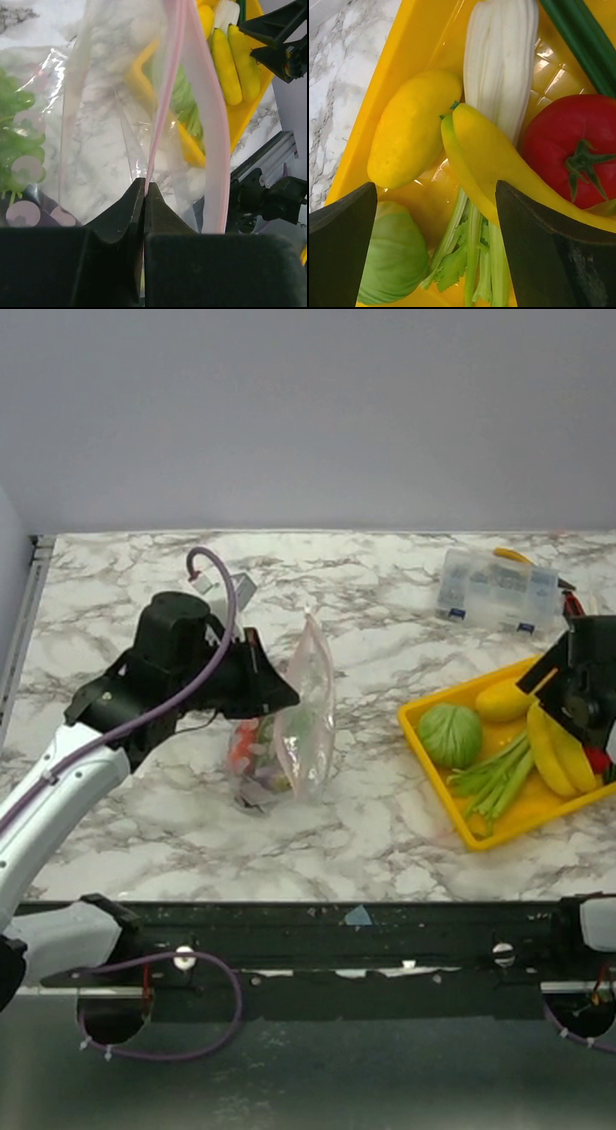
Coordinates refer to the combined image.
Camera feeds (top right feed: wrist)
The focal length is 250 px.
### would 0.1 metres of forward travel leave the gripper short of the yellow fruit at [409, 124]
No.

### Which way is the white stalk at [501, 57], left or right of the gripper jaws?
Right, that's it.

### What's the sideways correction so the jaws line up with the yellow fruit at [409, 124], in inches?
Roughly 0.9 inches to the left.

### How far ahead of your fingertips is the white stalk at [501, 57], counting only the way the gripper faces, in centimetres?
Close to 9.0 centimetres.

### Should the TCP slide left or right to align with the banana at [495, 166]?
Easy: right.

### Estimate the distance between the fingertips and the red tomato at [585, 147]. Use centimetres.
About 9.8 centimetres straight-line.

